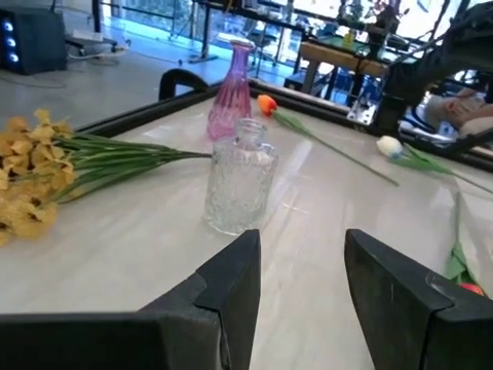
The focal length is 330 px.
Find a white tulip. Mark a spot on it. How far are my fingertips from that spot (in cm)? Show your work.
Where the fingertips would meet: at (302, 247), depth ≈ 11.0 cm
White tulip: at (390, 148), depth ≈ 61.0 cm
Forward = object depth − fingertip depth = 61.0 − 11.0 = 50.0 cm
Right of the fingertips ≈ 20.8 cm
Down from the fingertips ≈ -9.3 cm
Total distance = √(forward² + right² + down²) = √(50.0² + 20.8² + (-9.3)²) = 54.9 cm
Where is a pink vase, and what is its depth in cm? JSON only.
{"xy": [231, 109], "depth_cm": 50.2}
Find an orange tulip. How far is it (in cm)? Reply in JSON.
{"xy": [267, 104], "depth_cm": 65.3}
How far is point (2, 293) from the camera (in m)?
0.227
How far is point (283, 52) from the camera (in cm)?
344.8
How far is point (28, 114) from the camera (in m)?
2.143
